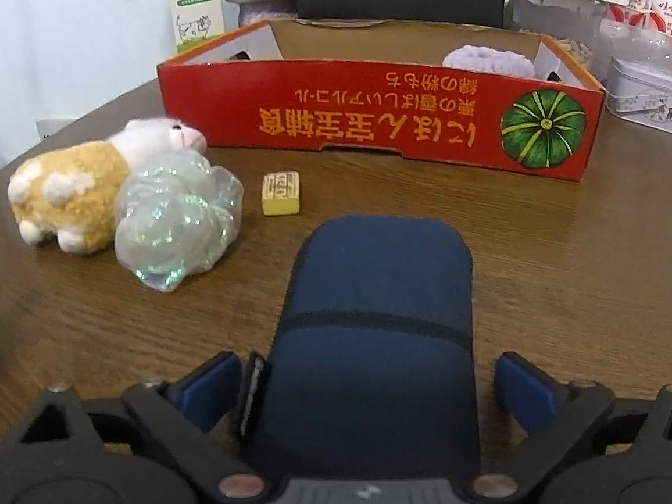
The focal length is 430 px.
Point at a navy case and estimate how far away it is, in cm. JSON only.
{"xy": [375, 332], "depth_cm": 12.6}
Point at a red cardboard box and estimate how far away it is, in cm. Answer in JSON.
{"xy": [378, 123], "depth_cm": 28.5}
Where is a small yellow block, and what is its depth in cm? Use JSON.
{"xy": [282, 194], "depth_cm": 24.1}
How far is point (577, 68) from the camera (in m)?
0.292
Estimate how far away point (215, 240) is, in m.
0.197
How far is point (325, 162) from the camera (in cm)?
29.7
